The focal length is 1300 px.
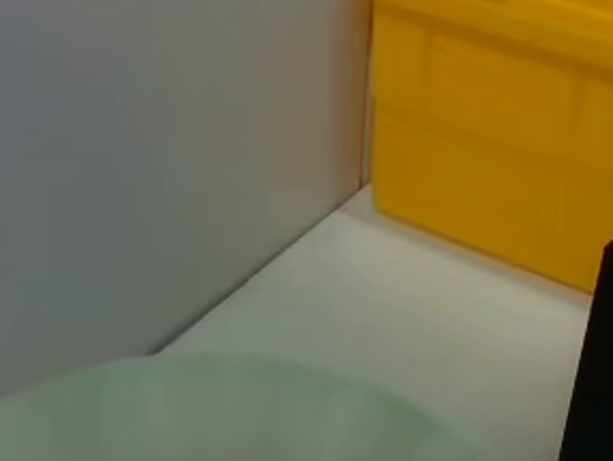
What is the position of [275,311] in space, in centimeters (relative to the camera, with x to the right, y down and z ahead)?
(-1.2, 3.3, 52.5)

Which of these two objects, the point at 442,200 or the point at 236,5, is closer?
the point at 236,5

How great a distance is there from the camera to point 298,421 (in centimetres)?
41.2

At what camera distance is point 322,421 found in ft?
1.35

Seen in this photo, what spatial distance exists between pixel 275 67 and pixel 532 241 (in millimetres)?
128

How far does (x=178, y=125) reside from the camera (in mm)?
456

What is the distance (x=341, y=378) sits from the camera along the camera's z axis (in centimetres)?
42.0

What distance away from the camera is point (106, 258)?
44.9 centimetres

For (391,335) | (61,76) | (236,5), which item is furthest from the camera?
(391,335)

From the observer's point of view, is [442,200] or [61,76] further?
[442,200]

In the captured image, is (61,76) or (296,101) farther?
(296,101)

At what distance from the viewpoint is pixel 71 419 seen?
399 mm

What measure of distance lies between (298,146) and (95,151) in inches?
5.12

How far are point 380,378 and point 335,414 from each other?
0.278ft

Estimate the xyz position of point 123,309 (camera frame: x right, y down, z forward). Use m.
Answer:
(-0.067, 0.029, 0.470)

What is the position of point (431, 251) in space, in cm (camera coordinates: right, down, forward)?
(5.3, 0.9, 55.8)

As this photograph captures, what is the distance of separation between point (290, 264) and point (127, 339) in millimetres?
95

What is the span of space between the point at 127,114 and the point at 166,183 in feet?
0.14

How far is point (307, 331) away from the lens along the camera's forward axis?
516 millimetres

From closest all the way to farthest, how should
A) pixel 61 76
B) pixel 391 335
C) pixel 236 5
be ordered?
1. pixel 61 76
2. pixel 236 5
3. pixel 391 335

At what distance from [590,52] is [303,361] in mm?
154

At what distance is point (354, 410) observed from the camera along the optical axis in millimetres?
412

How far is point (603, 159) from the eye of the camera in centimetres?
49.0
